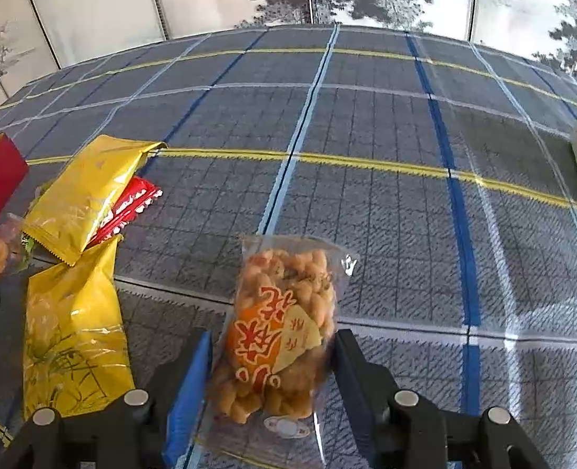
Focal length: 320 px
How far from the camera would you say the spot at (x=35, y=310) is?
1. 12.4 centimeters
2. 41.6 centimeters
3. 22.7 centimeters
1. 12.4 centimeters
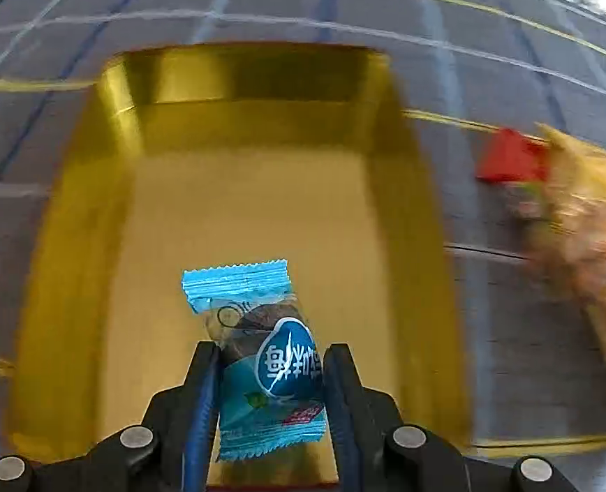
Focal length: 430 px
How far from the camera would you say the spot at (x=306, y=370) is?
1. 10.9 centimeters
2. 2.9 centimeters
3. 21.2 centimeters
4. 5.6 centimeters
1. 10.9 centimeters
